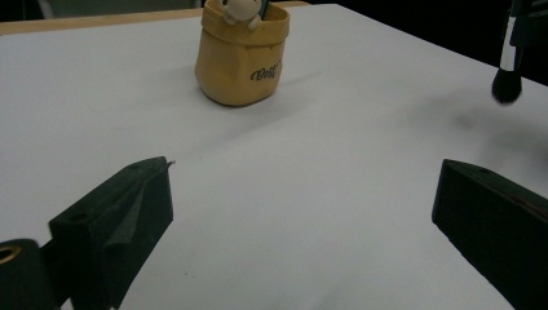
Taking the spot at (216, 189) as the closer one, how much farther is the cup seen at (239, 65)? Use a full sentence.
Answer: Relative to the camera, the cup seen at (239, 65) is deeper than the spot at (216, 189) by 1.8 inches.
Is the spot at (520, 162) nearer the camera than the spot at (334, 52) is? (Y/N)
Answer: Y
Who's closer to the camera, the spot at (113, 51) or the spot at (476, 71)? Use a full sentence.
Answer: Of the spot at (476, 71) and the spot at (113, 51), the one nearer the lens is the spot at (113, 51).
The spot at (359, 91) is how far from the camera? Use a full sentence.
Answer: In this image, the depth of the spot at (359, 91) is roughly 13.1 inches.
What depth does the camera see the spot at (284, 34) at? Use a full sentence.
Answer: The distance from the camera to the spot at (284, 34) comes out to 9.8 inches.
